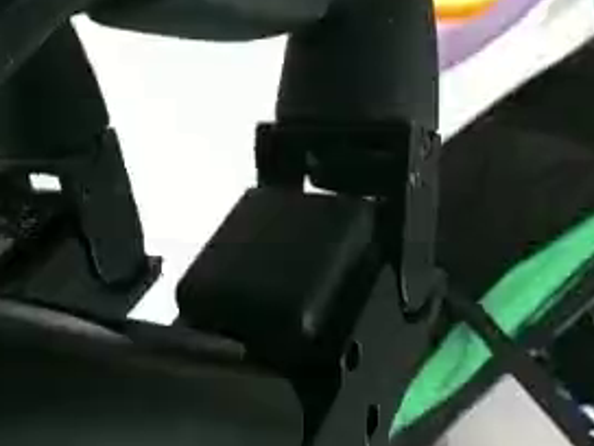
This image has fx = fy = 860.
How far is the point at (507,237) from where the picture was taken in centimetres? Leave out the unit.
94.4

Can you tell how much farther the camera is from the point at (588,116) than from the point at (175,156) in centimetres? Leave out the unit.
66.6

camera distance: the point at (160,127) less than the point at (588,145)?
yes

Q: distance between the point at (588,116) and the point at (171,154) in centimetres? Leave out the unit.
79.0

